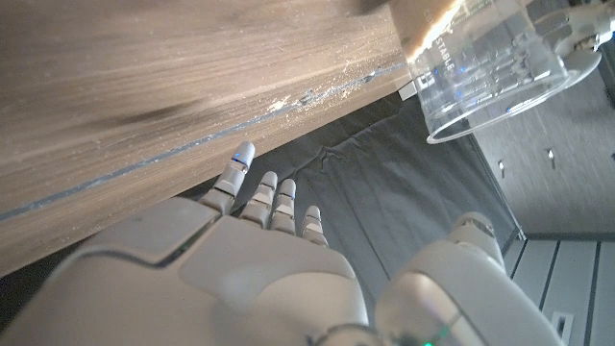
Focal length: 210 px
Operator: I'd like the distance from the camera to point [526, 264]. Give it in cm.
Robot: 187 centimetres
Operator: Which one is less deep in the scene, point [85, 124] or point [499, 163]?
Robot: Point [85, 124]
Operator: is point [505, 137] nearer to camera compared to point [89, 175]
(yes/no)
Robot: No
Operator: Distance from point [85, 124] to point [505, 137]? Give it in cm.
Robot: 262 centimetres
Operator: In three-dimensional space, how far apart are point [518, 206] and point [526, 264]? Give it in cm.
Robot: 52 centimetres
